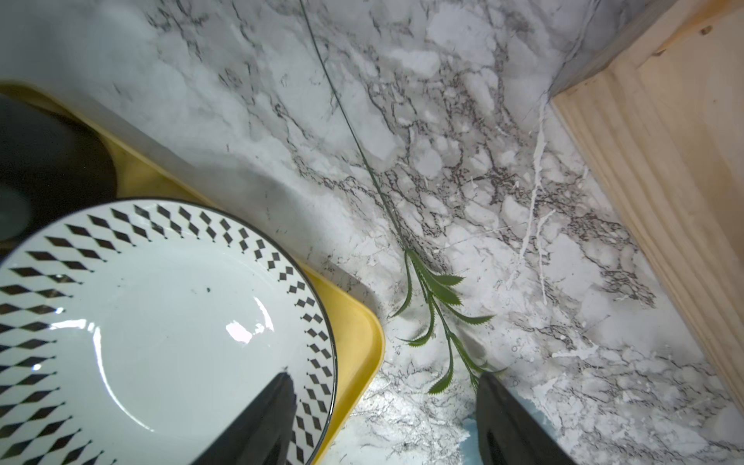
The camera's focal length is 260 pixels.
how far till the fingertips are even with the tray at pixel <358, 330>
0.09 meters
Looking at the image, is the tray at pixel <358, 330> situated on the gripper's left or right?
left
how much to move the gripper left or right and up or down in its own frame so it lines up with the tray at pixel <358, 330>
0.02 meters left; 0.07 meters down
